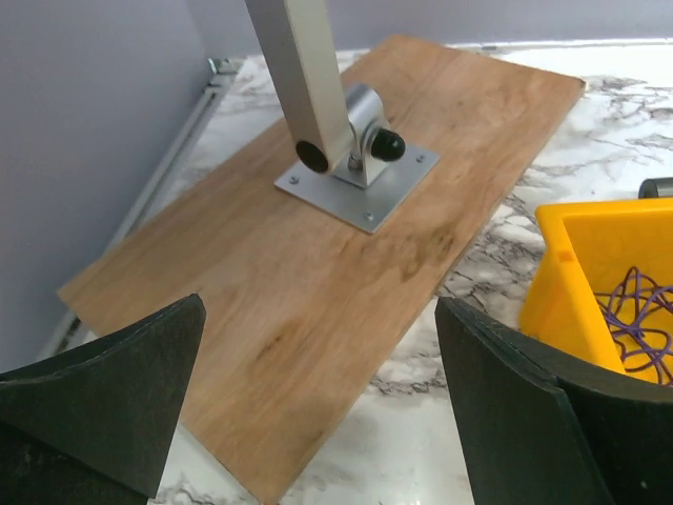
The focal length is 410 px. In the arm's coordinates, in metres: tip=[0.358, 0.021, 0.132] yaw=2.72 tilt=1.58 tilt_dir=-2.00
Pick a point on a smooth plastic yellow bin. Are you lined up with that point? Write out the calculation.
Smooth plastic yellow bin: pixel (596, 241)
Going straight down, the gripper lands at: (346, 413)
Error right in the picture ≈ 0.139 m
Error up in the picture ≈ 0.064 m
Picture right, in the arm's axes = (cos(yaw), sin(yaw)) = (cos(2.72), sin(2.72)) = (-0.912, 0.409)
Picture up, in the arm's axes = (-sin(yaw), cos(yaw)) = (-0.409, -0.912)
Move = error right * picture right + error up * picture up = 0.139 * (-0.912, 0.409) + 0.064 * (-0.409, -0.912) = (-0.153, -0.002) m
New position = tip + move = (0.358, 0.021) + (-0.153, -0.002) = (0.205, 0.019) m
Distance to move = sqrt((-0.153)^2 + (-0.002)^2) = 0.153 m
Lined up (within 0.02 m)? 0.153 >= 0.02, so no
